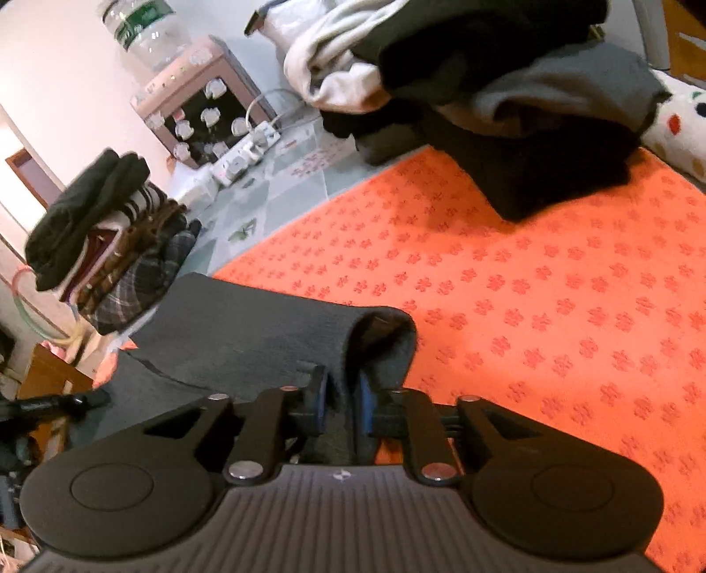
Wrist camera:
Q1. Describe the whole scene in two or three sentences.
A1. A dark gripper reaches over a surface covered with an orange cloth that has a small repeating print, and a piece of dark grey fabric lies in front of it. Stacks of folded clothes sit at the left and at the top right. Near the back are a white power strip, a pinkish box with a dark front, and a clear container with a green label.

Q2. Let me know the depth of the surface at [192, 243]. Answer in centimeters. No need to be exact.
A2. About 53 cm.

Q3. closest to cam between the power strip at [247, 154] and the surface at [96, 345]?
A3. The power strip at [247, 154].

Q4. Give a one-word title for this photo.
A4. Laundry

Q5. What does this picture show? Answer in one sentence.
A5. A gripper is at a piece of dark grey fabric on an orange patterned cloth, with piles of folded clothes nearby.

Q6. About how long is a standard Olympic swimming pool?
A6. An Olympic swimming pool is 50 metres long.

